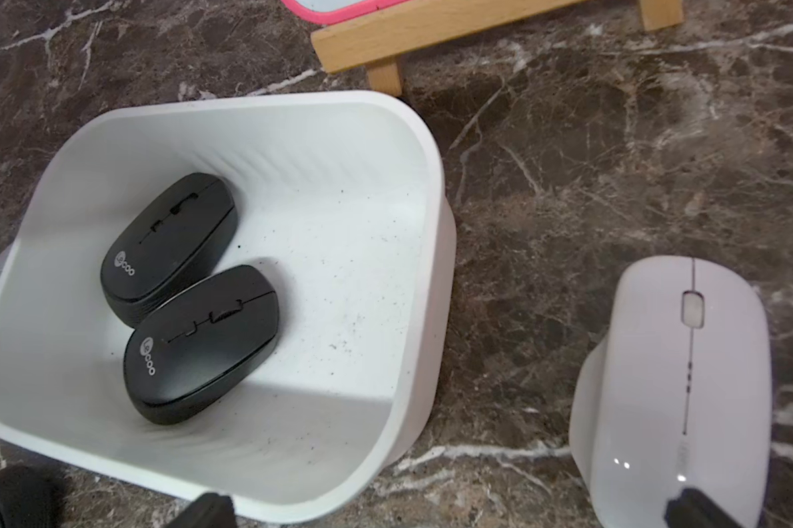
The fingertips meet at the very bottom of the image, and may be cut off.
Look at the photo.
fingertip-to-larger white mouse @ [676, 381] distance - 0.109 m
